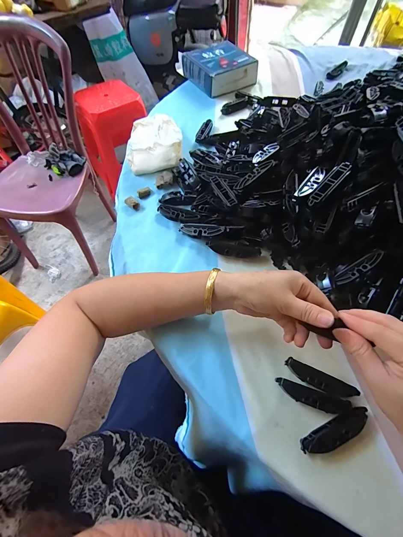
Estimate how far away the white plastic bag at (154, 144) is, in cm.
50.0
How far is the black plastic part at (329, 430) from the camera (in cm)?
26.9
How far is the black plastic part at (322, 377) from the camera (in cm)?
29.1
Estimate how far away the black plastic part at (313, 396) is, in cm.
28.3
